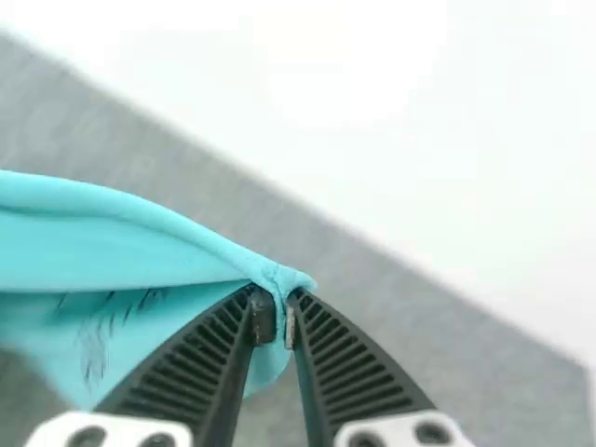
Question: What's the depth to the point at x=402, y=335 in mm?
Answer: Along the camera's viewing axis, the point at x=402, y=335 is 502 mm out.

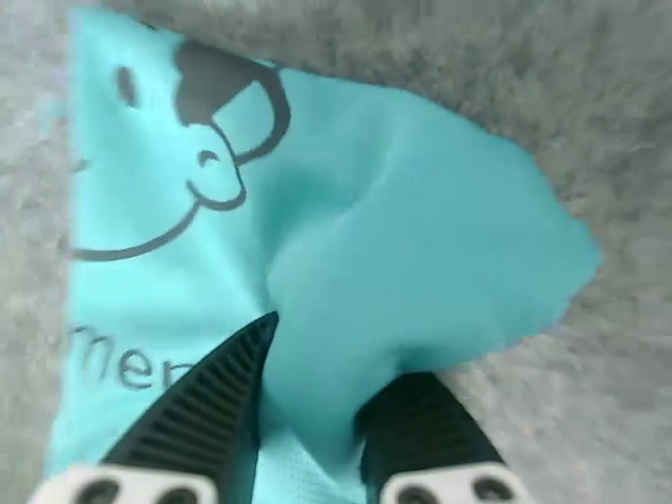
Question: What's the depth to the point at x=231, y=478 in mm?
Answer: Along the camera's viewing axis, the point at x=231, y=478 is 81 mm out.

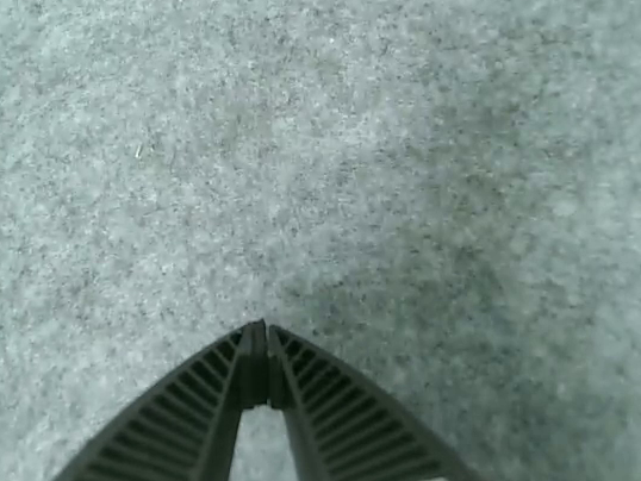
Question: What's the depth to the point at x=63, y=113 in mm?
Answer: Along the camera's viewing axis, the point at x=63, y=113 is 180 mm out.

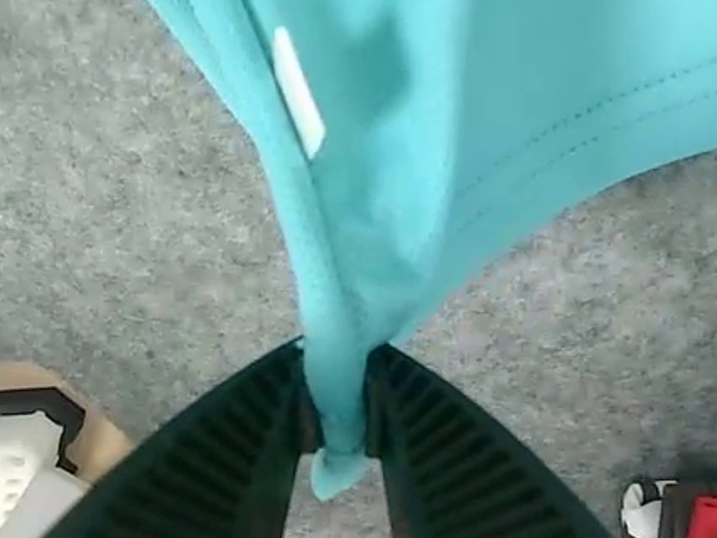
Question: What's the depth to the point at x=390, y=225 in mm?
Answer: Along the camera's viewing axis, the point at x=390, y=225 is 145 mm out.

